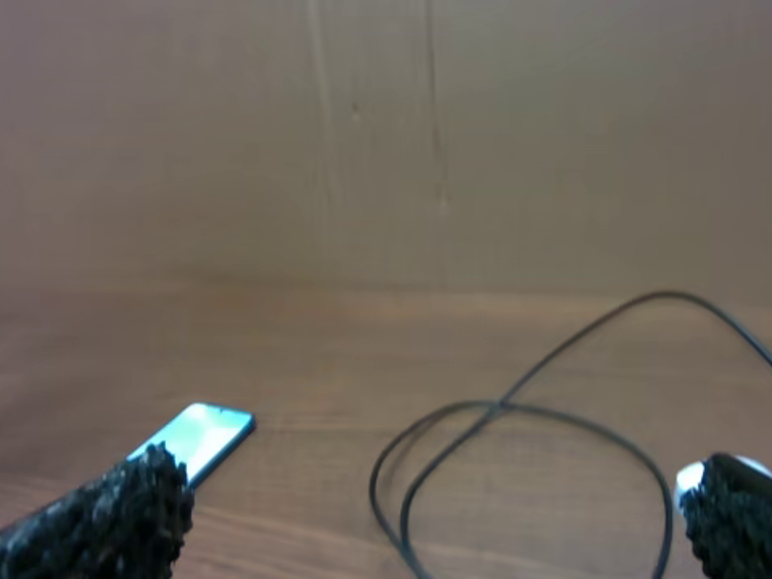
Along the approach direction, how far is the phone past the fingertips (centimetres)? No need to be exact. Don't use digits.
Twenty-eight centimetres.
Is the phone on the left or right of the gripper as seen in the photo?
Left.
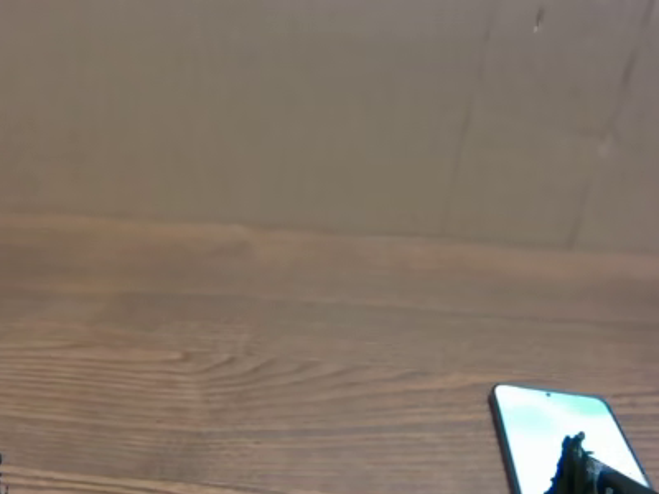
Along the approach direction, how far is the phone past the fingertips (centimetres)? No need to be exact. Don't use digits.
Twenty-one centimetres.
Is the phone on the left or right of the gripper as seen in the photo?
Right.
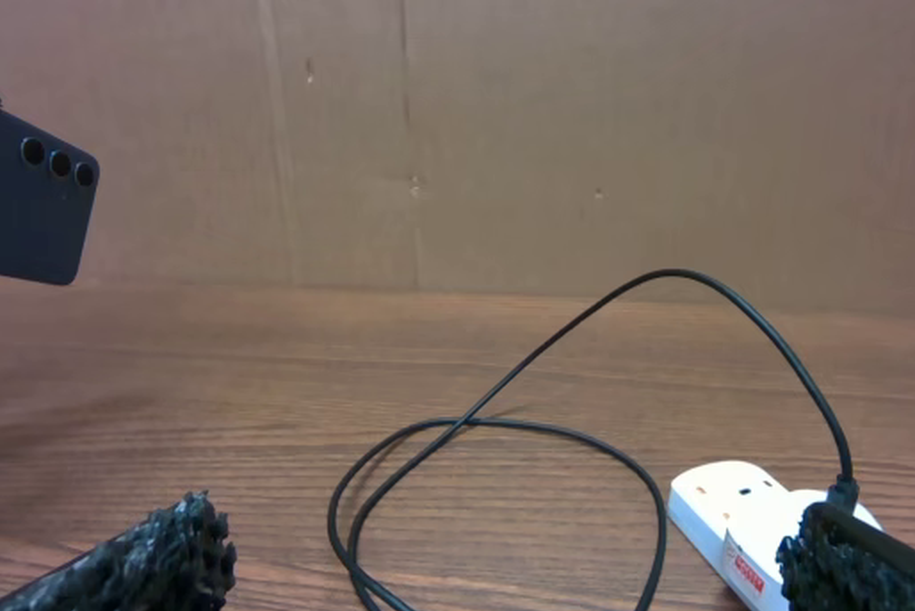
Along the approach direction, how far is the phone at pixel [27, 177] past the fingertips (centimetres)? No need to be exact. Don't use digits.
Twenty-one centimetres.
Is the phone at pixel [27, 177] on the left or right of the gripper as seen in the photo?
Left.
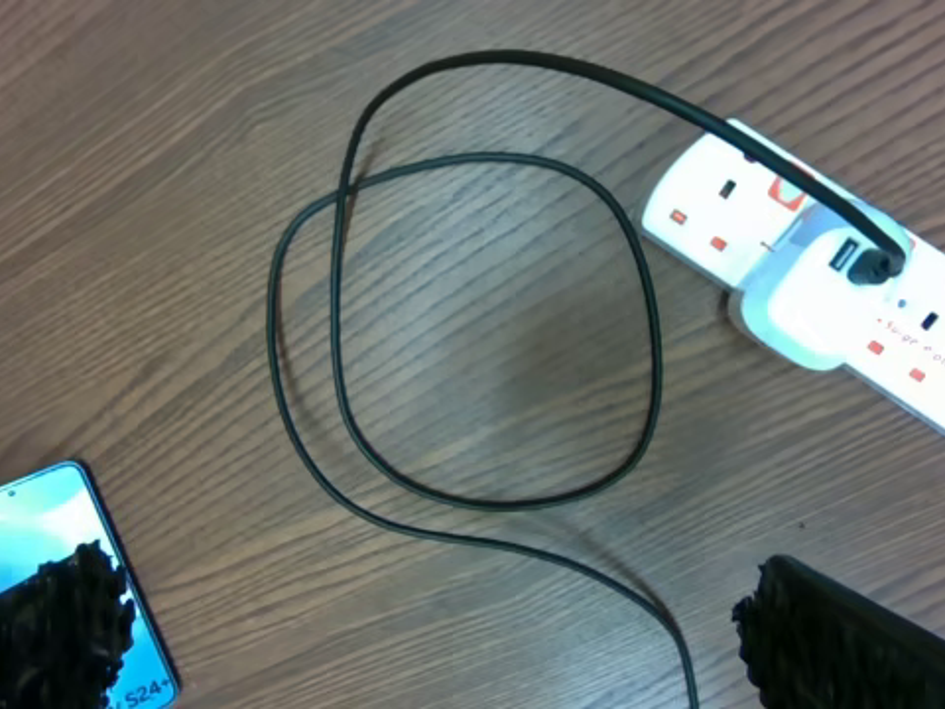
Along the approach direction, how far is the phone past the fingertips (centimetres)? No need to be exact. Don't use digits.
Twenty-three centimetres.
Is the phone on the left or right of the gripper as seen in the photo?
Left.
